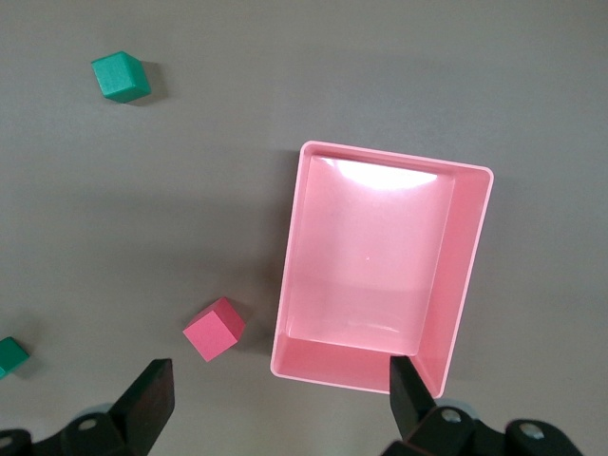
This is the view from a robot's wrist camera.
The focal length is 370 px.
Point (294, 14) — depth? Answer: around 51.5 cm
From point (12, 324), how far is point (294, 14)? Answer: around 67.8 cm
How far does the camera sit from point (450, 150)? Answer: around 53.8 cm
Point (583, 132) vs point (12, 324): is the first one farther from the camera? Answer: no
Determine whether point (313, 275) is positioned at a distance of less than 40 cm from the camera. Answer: no
